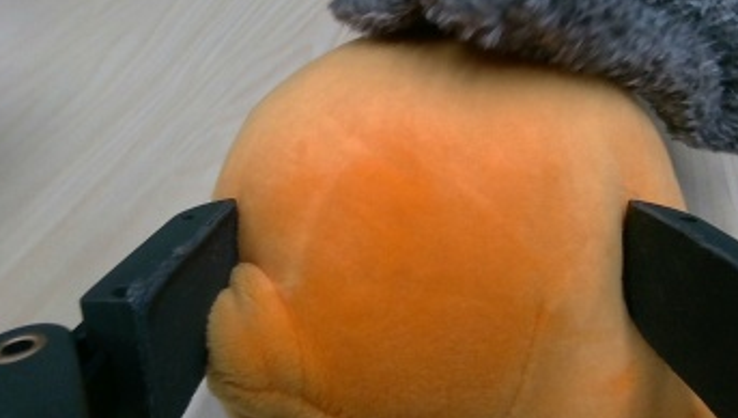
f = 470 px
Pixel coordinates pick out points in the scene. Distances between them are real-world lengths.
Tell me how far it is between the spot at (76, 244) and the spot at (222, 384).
I get 15.6 cm.
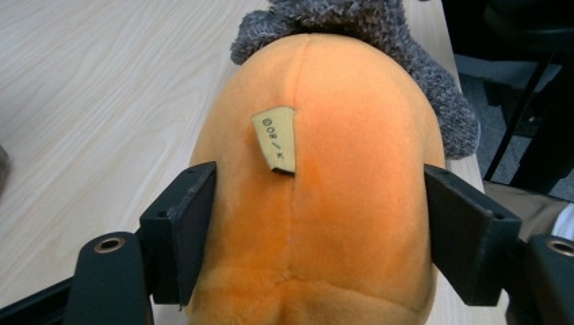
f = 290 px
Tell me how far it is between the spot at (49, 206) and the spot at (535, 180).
I get 58.5 cm.
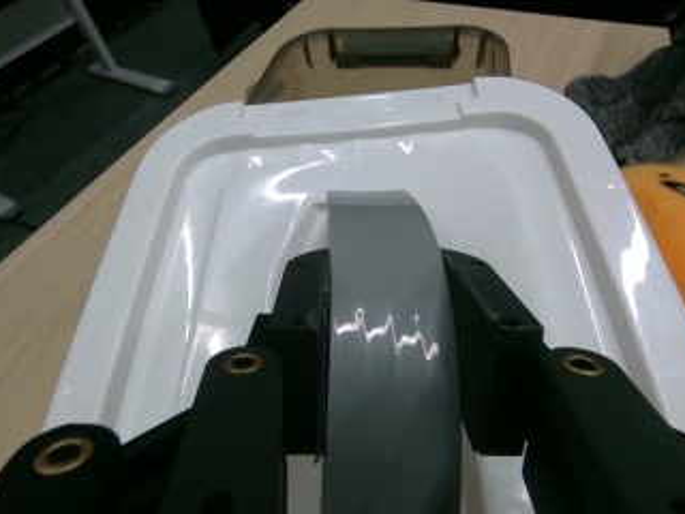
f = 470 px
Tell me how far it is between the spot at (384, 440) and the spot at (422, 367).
I get 1.5 cm.
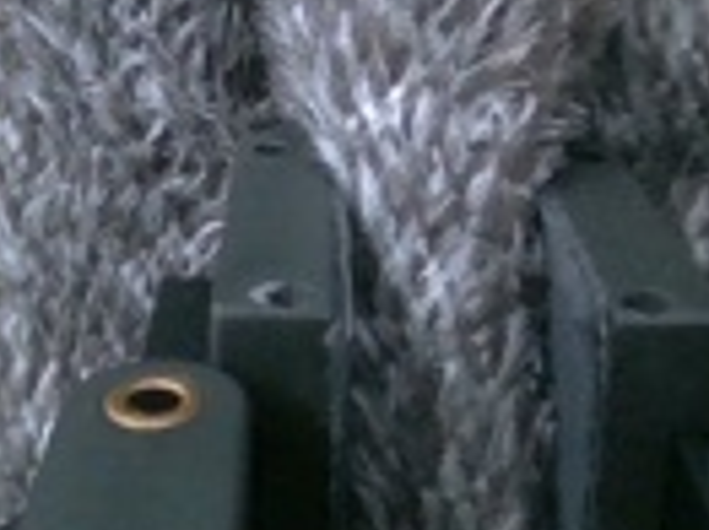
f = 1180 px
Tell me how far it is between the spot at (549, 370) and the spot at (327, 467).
I get 2.0 cm.
